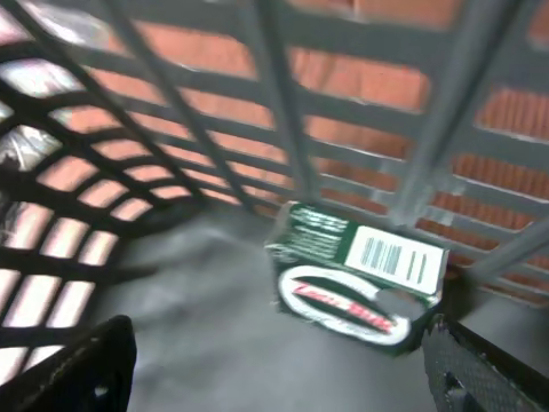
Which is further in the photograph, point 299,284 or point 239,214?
point 239,214

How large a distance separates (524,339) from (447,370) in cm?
12.6

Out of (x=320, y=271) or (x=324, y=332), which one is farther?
(x=324, y=332)

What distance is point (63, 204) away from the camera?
0.578 feet

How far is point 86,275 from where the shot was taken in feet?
0.678

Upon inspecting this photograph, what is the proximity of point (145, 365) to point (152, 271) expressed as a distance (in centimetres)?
5.3

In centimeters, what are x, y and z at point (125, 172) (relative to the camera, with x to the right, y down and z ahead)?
(-7.9, -1.8, 19.6)

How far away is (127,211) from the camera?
22.6cm

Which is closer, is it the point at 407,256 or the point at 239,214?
the point at 407,256

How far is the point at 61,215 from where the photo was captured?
17.8 centimetres

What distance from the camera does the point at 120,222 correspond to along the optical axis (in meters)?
0.219

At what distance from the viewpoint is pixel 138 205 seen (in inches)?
8.81

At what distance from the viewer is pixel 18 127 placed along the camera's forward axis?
14.1cm

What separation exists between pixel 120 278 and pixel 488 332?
7.98 inches

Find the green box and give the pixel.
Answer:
[358,280]

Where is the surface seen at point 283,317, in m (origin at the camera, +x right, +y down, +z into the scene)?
(0.005, 0.061, 0.203)

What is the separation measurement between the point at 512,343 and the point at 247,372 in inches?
5.18

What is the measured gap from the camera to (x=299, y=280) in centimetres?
17.0
